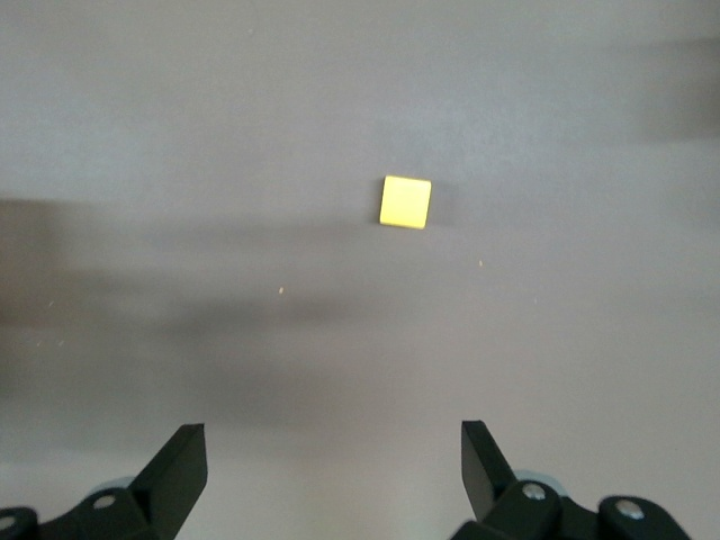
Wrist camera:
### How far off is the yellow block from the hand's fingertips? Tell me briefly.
Close to 34.0 cm.

